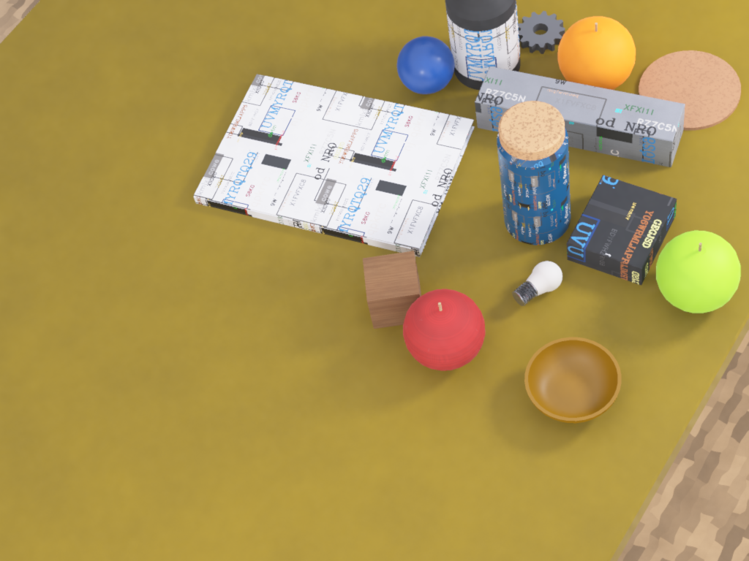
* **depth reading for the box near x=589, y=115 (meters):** 1.45
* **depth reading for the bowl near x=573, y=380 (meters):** 1.34
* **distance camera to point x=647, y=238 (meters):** 1.38
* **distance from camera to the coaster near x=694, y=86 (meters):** 1.50
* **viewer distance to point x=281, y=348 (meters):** 1.40
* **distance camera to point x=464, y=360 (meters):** 1.33
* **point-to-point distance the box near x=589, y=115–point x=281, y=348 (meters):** 0.36
